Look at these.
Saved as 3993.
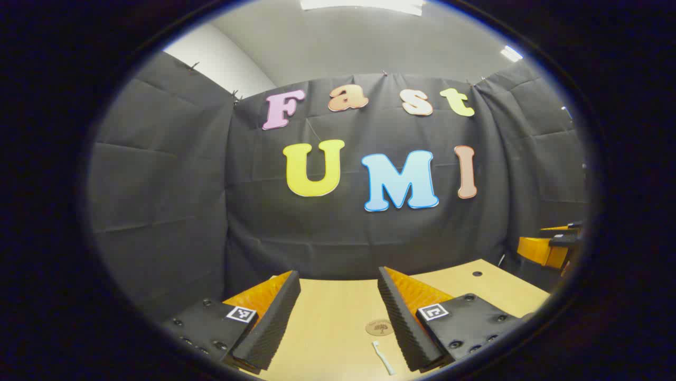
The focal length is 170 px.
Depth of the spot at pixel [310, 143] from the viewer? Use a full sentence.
The distance from the camera to the spot at pixel [310, 143] is 816mm.
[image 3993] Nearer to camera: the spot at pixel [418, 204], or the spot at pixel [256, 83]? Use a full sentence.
Weighing the spot at pixel [418, 204] against the spot at pixel [256, 83] for camera distance, the nearer is the spot at pixel [418, 204].
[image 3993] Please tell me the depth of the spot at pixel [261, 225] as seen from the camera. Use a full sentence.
The distance from the camera to the spot at pixel [261, 225] is 786mm.
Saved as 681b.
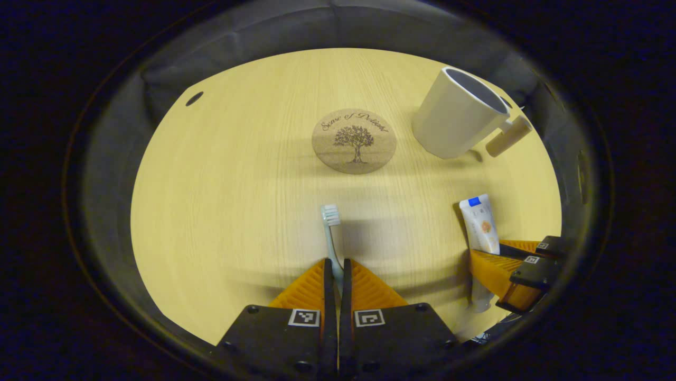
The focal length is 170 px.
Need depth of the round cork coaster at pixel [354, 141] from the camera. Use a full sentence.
The round cork coaster at pixel [354, 141] has a depth from the camera of 167mm.
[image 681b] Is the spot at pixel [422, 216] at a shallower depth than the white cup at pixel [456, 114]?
No
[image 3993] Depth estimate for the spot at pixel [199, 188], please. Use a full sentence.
The z-distance from the camera to the spot at pixel [199, 188] is 639mm.
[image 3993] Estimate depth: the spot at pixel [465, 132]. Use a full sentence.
The distance between the lens and the spot at pixel [465, 132] is 725mm.
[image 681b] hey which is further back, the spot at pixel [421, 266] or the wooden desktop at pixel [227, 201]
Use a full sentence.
Of the pair the spot at pixel [421, 266] and the wooden desktop at pixel [227, 201], the one farther out is the wooden desktop at pixel [227, 201].
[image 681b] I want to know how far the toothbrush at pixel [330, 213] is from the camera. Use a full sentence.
The estimated depth of the toothbrush at pixel [330, 213] from the camera is 148mm.
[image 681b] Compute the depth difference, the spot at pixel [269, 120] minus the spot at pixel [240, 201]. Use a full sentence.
The difference in camera distance, the spot at pixel [269, 120] minus the spot at pixel [240, 201], is 28mm.
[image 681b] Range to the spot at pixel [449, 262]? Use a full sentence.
The spot at pixel [449, 262] appears at a camera distance of 131mm.
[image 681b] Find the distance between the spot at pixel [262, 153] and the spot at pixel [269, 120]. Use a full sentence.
The 3D distance between the spot at pixel [262, 153] and the spot at pixel [269, 120] comes to 56mm.
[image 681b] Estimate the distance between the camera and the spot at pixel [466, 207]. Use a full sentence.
The spot at pixel [466, 207] is at a depth of 132mm.
